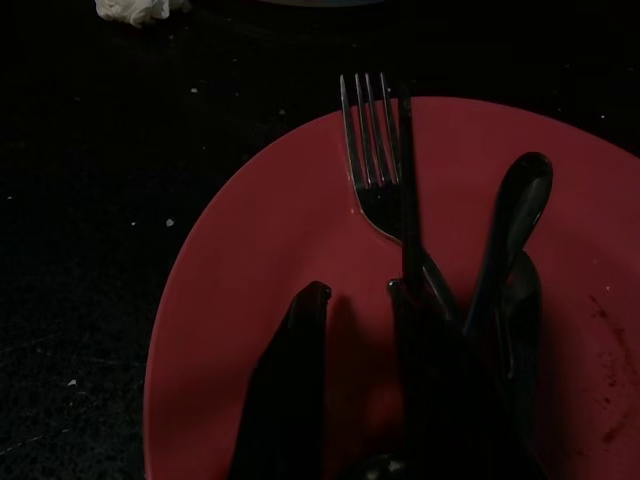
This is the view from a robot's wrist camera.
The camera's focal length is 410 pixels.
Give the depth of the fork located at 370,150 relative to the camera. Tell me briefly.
I'd estimate 15.9 centimeters.
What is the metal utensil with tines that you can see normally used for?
Picking up and eating food
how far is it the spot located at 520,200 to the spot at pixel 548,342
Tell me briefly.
Roughly 4.9 centimeters.
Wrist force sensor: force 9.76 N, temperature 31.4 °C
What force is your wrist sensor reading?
My wrist sensor is reading a force of 9.76 N.
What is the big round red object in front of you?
A plate
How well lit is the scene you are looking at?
The scene is very dim, with much of it lost in dark shadow.
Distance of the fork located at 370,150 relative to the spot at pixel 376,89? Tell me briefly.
roughly 5.6 centimeters
